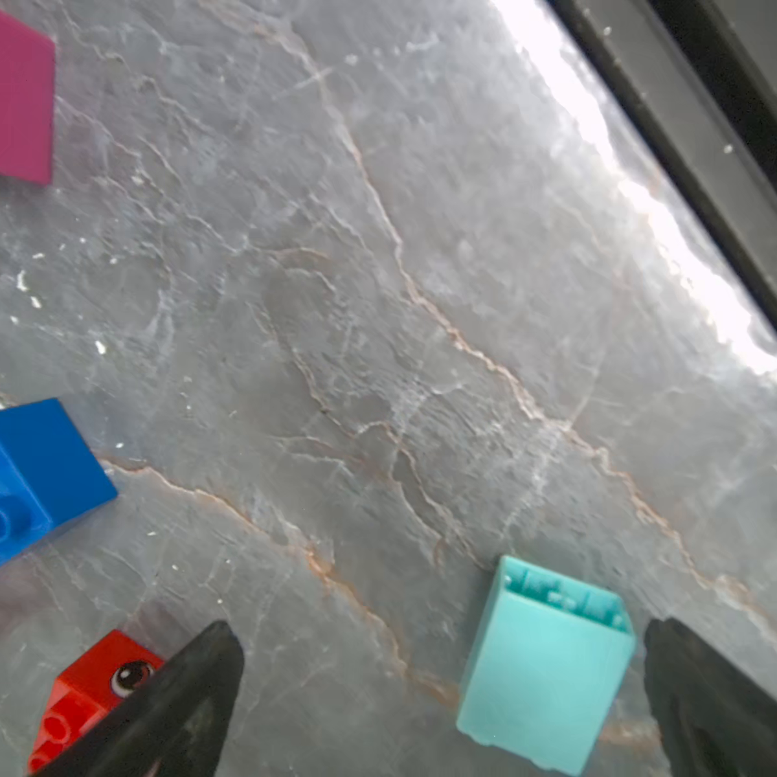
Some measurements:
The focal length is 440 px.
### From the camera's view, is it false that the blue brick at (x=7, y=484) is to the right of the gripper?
Yes

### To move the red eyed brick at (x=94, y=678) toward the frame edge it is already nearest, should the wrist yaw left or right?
Right

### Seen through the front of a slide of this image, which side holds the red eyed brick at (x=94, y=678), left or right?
Left

